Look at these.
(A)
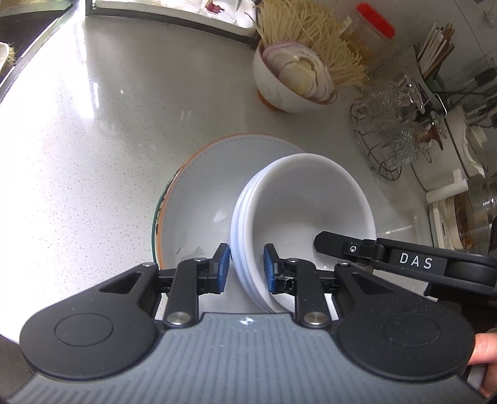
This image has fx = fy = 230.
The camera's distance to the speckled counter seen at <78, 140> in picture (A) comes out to 0.178 m.
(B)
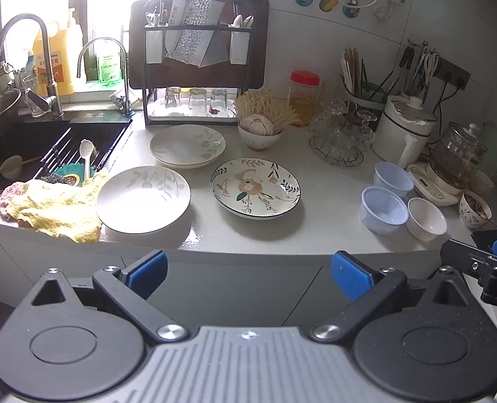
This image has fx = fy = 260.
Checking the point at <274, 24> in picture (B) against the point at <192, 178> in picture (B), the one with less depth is the point at <192, 178> in picture (B).
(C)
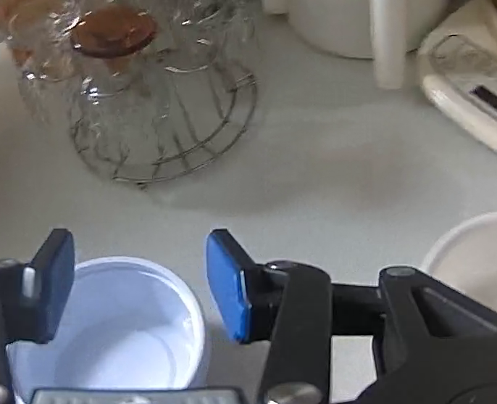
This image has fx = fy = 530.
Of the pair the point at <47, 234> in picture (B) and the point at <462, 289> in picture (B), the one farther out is the point at <47, 234> in picture (B).
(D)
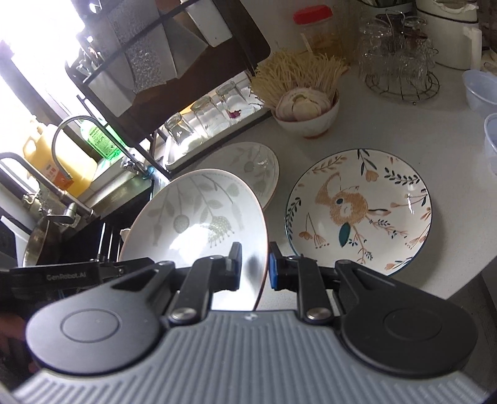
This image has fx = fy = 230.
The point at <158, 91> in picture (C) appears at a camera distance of 0.374 m.
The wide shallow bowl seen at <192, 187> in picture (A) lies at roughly 0.170 m from the camera.
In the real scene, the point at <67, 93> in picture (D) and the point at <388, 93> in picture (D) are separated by 0.897 m, point to point.
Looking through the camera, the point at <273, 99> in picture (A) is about 0.254 m away.
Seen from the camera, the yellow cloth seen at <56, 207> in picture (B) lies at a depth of 0.447 m.
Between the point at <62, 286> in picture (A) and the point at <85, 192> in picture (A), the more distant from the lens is the point at <85, 192> in picture (A).
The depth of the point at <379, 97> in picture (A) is 0.299 m.
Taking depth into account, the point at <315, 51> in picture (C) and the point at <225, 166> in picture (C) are 0.150 m apart.
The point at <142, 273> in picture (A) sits 0.086 m from the camera.
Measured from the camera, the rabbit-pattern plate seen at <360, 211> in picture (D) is 0.272 m away.
